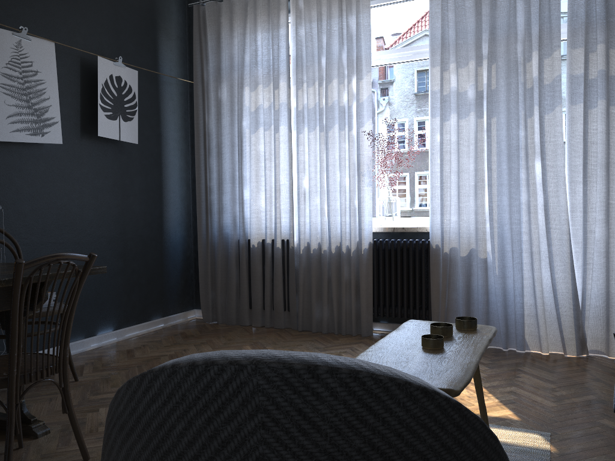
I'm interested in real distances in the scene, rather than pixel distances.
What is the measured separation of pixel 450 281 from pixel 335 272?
875 mm

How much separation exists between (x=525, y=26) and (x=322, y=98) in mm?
1491

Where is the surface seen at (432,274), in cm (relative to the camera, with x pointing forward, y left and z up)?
(387, -91, -25)

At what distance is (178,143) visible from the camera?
187 inches

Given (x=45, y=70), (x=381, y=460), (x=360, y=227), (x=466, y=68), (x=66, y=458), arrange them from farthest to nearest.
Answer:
(x=360, y=227), (x=466, y=68), (x=45, y=70), (x=66, y=458), (x=381, y=460)

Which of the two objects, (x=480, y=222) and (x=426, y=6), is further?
(x=426, y=6)

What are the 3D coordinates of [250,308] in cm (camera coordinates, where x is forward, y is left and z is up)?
(454, 48, -60)

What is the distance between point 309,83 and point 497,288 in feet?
6.83

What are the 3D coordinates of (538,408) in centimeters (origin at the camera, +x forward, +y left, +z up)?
(253, -110, -81)

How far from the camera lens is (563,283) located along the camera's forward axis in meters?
3.43

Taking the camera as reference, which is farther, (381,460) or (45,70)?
(45,70)

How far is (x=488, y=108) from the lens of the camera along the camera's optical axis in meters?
3.61

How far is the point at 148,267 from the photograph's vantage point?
4.41m

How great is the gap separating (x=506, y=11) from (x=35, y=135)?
3.18m

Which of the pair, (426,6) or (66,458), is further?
(426,6)

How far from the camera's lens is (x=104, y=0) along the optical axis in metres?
3.98

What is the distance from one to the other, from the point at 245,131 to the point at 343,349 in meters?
2.02

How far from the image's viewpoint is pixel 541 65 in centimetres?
346

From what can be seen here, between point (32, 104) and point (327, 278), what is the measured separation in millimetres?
2359

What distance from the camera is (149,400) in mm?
502

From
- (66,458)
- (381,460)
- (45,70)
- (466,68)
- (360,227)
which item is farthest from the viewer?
(360,227)

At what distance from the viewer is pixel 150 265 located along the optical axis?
4439 mm

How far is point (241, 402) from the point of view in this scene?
0.46 meters
